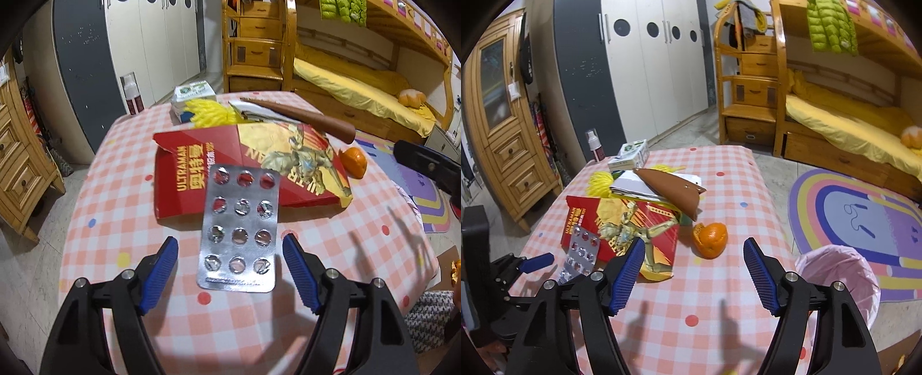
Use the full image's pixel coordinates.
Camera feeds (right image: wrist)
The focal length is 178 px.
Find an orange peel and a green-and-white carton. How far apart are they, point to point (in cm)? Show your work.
Orange peel: pixel (711, 239), depth ≈ 19.1 cm
Green-and-white carton: pixel (630, 156), depth ≈ 34.7 cm
Offset across the image ≈ 20.1 cm
Depth offset = 34.7 − 19.1 = 15.6 cm
Distance = √(offset across the image² + depth offset²) = √(20.1² + 15.6²) = 25.4 cm
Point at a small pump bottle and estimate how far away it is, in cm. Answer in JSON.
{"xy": [595, 147], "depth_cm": 41.5}
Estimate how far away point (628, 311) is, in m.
0.149
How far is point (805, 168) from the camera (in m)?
1.045
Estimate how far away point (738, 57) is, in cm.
131.7
